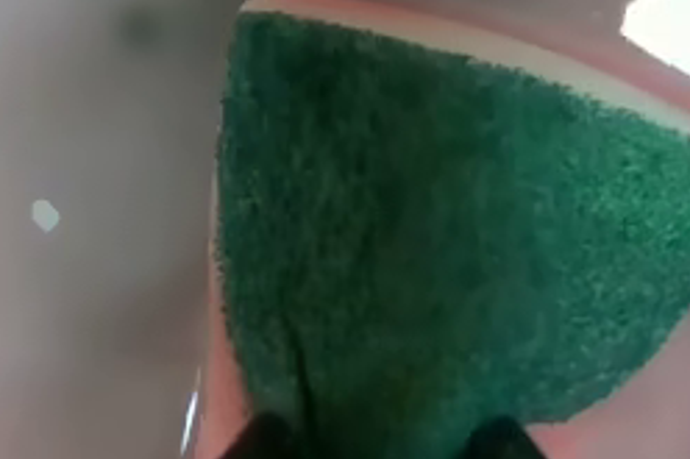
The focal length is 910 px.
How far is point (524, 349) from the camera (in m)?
0.086
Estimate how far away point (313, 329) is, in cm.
8.7
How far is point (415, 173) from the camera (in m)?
0.084
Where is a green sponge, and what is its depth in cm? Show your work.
Location: (482, 218)
Endpoints: (217, 182), (641, 364)
Size in the image = sqrt((641 - 217)^2 + (364 - 182)^2) = 461 px
Actual size: about 4.6 cm
Distance = focal length * actual size / size in the image = 910 * 4.6 / 461 = 9.1 cm
